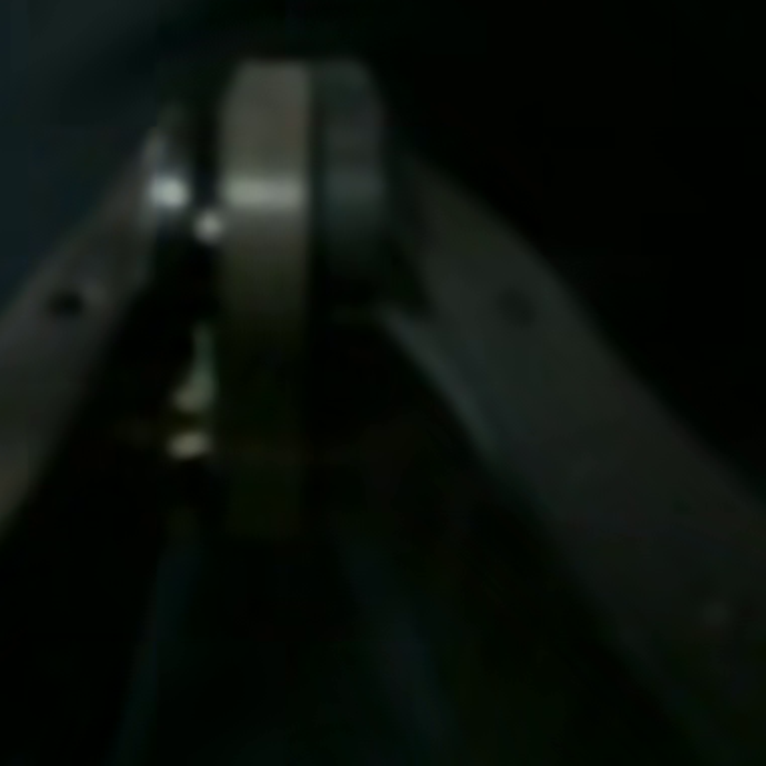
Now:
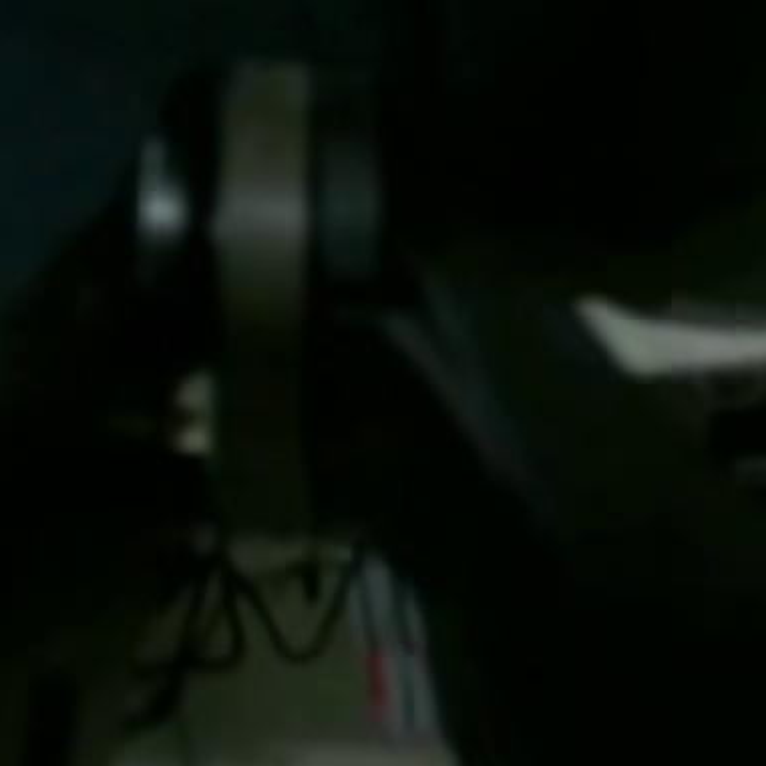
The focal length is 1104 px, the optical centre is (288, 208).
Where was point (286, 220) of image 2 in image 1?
moved
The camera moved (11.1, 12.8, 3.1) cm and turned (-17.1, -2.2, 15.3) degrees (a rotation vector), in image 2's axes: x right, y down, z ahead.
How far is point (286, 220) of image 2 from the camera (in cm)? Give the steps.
Match in image 1: it moved, so can't triangulate
Depth ≈ 9.2 cm
